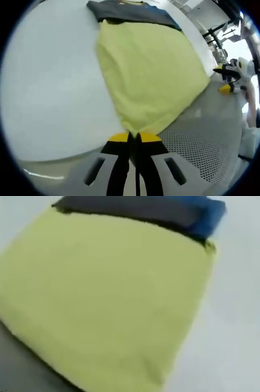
### How far does the yellow garment at (102, 305) lie from the point of view of this shot? Use inches. Roughly is fine. Leave out the unit.
8

### Looking at this photo, what's the depth of pixel (140, 211)? Use inches. Roughly is fine. Leave out the unit.
12

### Of pixel (236, 356) and pixel (207, 198), which sits deeper in the scene?
pixel (207, 198)

